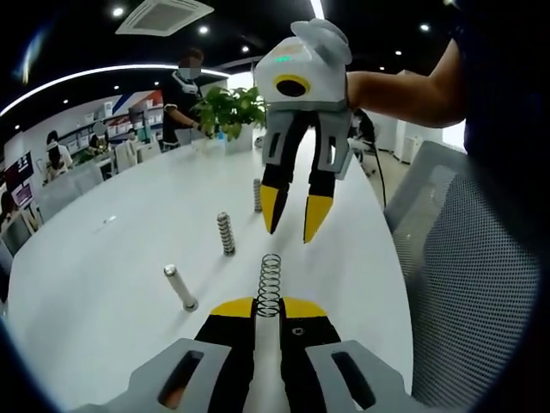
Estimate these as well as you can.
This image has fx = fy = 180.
Input: Tell me the distance from the viewpoint to the spot at (199, 261). Roughly is fine.
Output: 0.22 m.
Input: Tell me the distance from the viewpoint to the potted plant at pixel (228, 108). Roughly is fine.
Output: 0.67 m.
Input: Tell me the distance from the viewpoint to the spot at (404, 292). Roughly is fine.
Output: 0.15 m.
Input: Tell me the distance from the viewpoint to the spot at (167, 258). Roughly is fine.
Output: 0.22 m.
Input: Tell me the distance from the viewpoint to the spot at (168, 252). Roughly is fine.
Output: 0.23 m.
